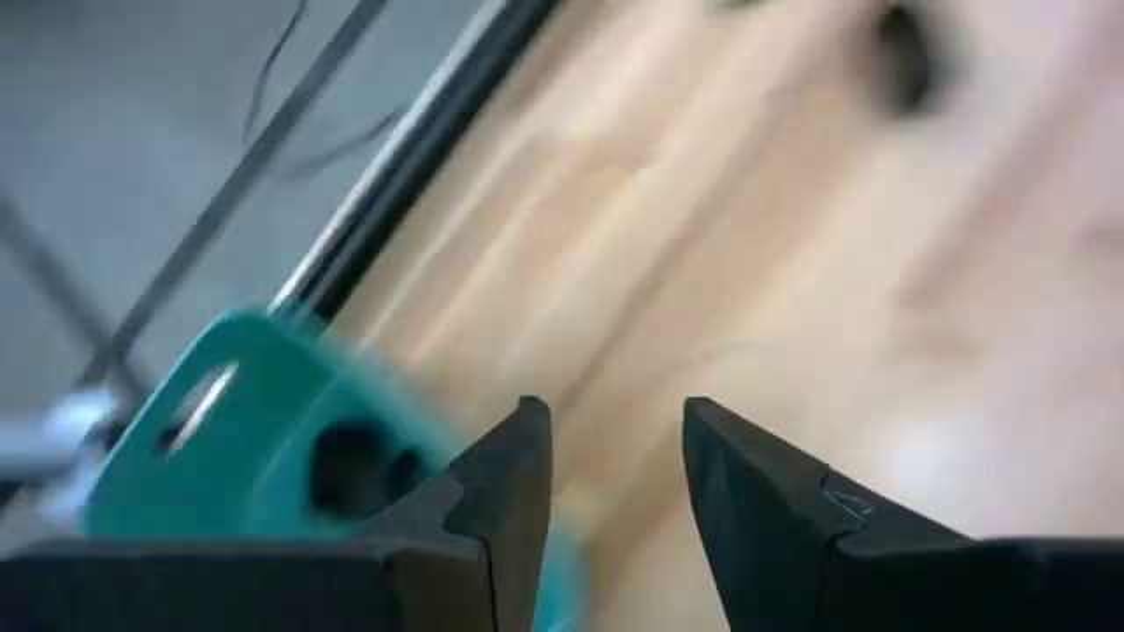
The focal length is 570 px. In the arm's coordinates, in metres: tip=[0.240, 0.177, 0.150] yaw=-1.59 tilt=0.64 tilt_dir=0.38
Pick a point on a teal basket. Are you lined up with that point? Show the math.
Teal basket: pixel (208, 488)
Going straight down, the gripper lands at: (688, 441)
Error right in the image ≈ -0.236 m
Error up in the image ≈ -0.022 m
Image right, in the arm's axes = (cos(yaw), sin(yaw)) = (cos(-1.59), sin(-1.59)) = (-0.019, -1.000)
Image up, in the arm's axes = (-sin(yaw), cos(yaw)) = (1.000, -0.019)
Move = error right × image right + error up × image up = -0.236 × (-0.019, -1.000) + (-0.022) × (1.000, -0.019) = (-0.018, 0.236) m
Target = tip + move = (0.240, 0.177) + (-0.018, 0.236) = (0.222, 0.413) m
Distance to move = √((-0.018)² + 0.236²) = 0.237 m
Lined up (within 0.02 m)? 0.237 ≥ 0.02, so no
